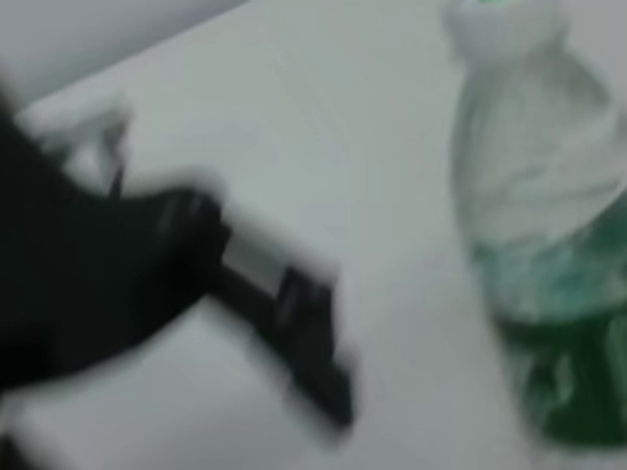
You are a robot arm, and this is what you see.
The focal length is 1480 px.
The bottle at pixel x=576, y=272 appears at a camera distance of 423 mm.
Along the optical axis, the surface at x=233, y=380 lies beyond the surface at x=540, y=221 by 172 mm.
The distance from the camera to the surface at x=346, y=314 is 603 mm.
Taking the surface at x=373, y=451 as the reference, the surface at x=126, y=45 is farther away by 361 mm.
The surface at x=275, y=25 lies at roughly 859 mm from the camera.
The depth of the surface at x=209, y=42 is 866 mm.
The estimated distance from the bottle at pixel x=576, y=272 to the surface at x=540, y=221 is 19 mm.
